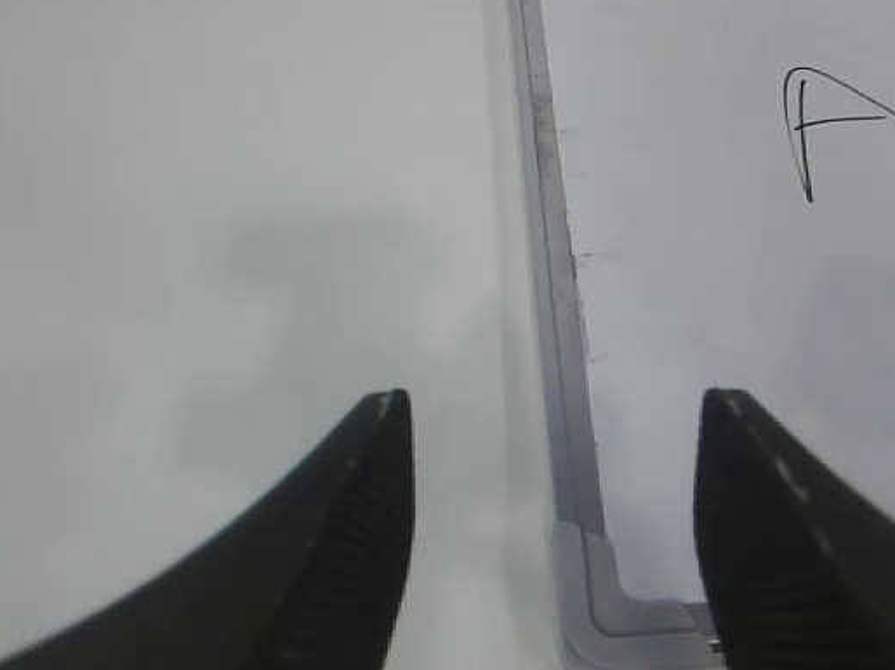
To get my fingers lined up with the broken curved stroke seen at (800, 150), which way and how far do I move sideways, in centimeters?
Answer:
12.5 cm right
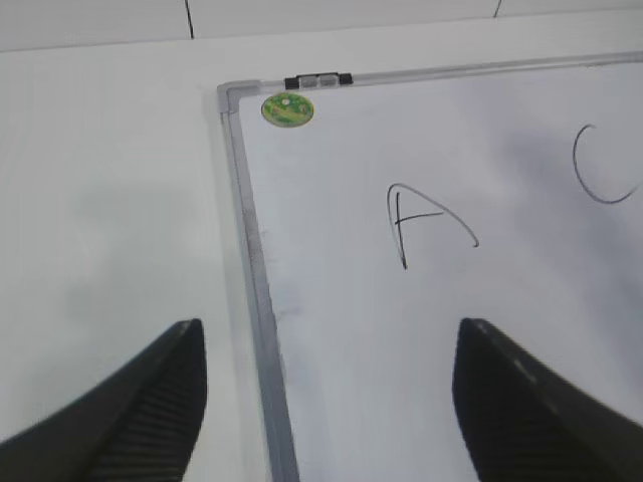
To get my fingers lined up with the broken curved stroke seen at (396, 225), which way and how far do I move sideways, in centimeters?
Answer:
6.2 cm right
